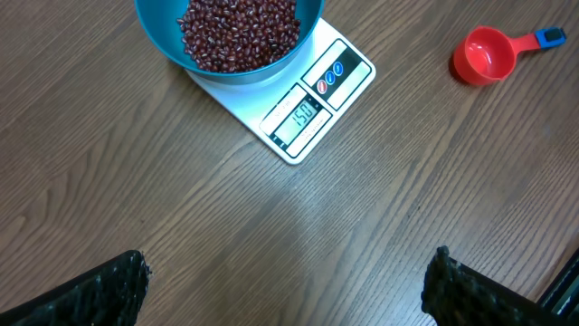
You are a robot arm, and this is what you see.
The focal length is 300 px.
**Question:** To aim at the scoop @ 487,51, where should the TCP go, across and up or down, in mm?
**Answer:** 237 millimetres right, 40 millimetres up

**Question:** How far should I advance the hand so its fingertips are level with the scoop @ 487,51, in mm?
**Answer:** 305 millimetres

**Question:** What direction, left or right, puts the gripper in line with the display @ 300,117?
**Answer:** Right

**Question:** I need the approach-axis distance from the fingertips to the display @ 300,117. Answer in mm.
**Answer:** 248 millimetres

